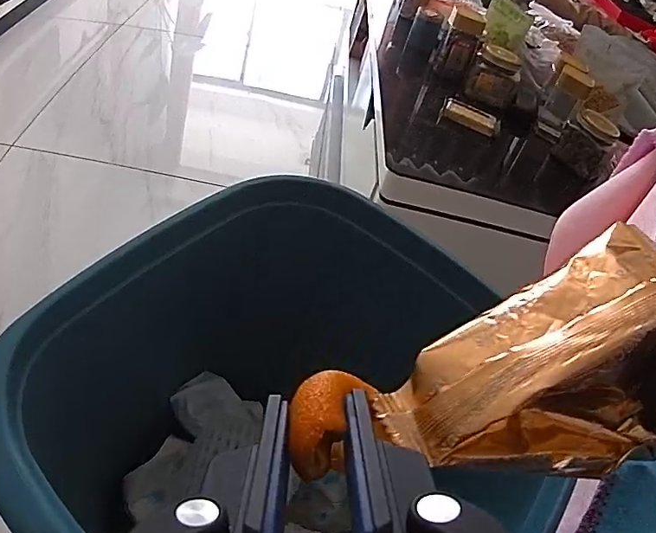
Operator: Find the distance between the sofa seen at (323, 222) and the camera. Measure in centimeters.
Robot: not in view
Operator: Point to the teal bin.
Robot: (102, 318)
